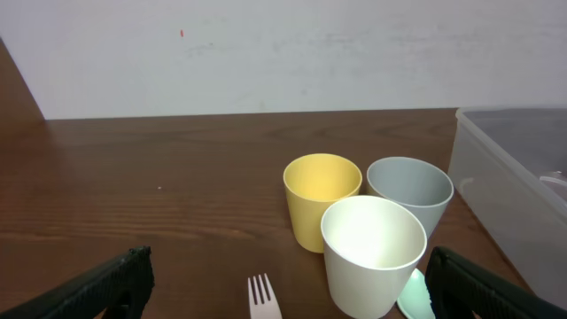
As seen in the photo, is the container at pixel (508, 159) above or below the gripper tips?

above

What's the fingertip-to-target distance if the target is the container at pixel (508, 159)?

26.5cm

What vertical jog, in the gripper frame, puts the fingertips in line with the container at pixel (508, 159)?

4.1cm down

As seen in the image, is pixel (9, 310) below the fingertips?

yes

